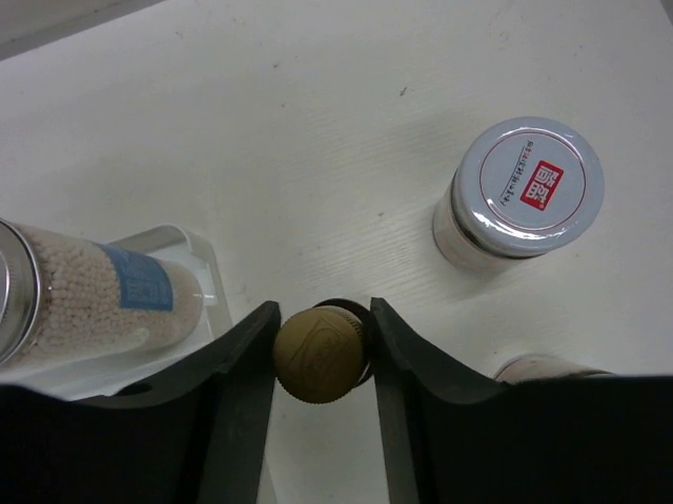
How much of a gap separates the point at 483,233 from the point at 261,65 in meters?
0.22

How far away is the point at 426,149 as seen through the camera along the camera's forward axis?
0.929 ft

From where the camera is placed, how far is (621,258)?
26.1 centimetres

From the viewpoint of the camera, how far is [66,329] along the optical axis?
0.16 m

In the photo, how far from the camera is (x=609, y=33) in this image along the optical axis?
11.16 inches

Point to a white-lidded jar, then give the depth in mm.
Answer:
(529, 187), 178 mm

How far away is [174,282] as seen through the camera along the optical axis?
244 mm

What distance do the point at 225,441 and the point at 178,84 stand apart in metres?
0.30

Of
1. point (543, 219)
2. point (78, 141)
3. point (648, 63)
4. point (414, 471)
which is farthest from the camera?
point (78, 141)

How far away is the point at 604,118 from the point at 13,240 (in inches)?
13.09

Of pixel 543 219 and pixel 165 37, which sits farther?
pixel 165 37

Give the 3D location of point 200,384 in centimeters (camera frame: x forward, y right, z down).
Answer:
(7.5, -2.5, 2.3)

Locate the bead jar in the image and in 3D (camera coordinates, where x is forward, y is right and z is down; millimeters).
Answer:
[95, 294], at (172, -102, 16)

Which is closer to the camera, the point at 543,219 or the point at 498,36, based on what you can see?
the point at 543,219

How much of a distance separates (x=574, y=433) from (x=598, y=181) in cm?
17.7

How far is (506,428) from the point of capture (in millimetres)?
36

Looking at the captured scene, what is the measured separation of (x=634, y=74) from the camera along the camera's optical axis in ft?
0.91

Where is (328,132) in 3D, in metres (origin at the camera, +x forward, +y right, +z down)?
(0.292, -0.007, -0.087)

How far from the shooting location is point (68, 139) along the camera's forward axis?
0.31m
